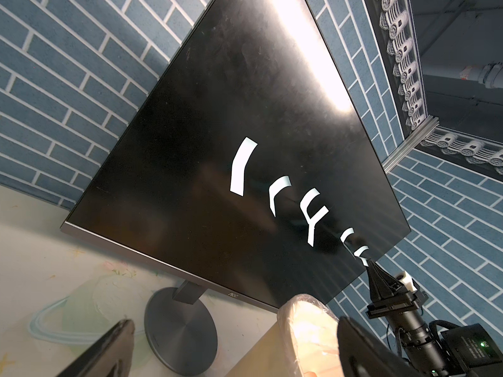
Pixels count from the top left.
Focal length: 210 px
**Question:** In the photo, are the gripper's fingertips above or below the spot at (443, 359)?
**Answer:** Above.

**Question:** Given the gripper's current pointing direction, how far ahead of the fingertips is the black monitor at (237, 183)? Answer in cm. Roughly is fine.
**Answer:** 22 cm.

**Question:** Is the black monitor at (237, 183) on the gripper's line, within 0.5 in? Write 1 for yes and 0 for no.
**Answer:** 0

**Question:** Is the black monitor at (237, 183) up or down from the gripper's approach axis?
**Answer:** Down.

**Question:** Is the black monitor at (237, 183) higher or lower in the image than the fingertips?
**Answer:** Higher.

